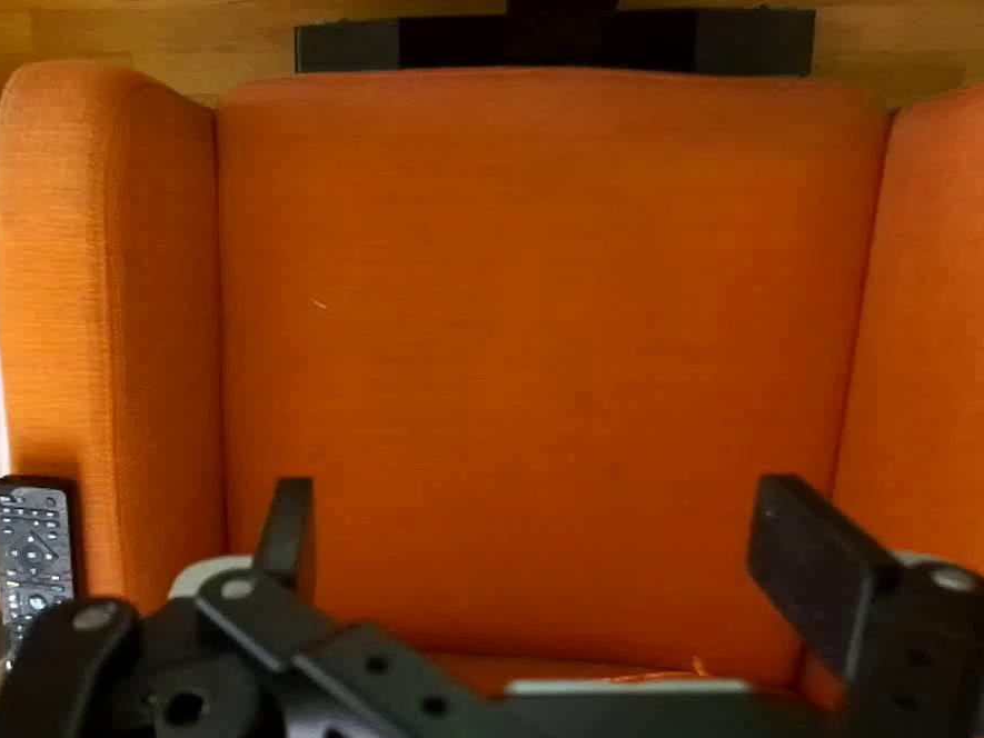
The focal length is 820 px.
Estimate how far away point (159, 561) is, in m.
0.626
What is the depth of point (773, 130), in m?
0.672
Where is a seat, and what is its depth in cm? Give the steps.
Pixel: (533, 300)
Opposite edges: (225, 325), (843, 388)
Apparent span = √((843 - 225)² + (388 - 325)²) = 621 px
Real span ≈ 54.9 cm
Distance = focal length · real span / apparent span = 820 · 54.9 / 621 = 72.5 cm
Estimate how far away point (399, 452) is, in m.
0.756
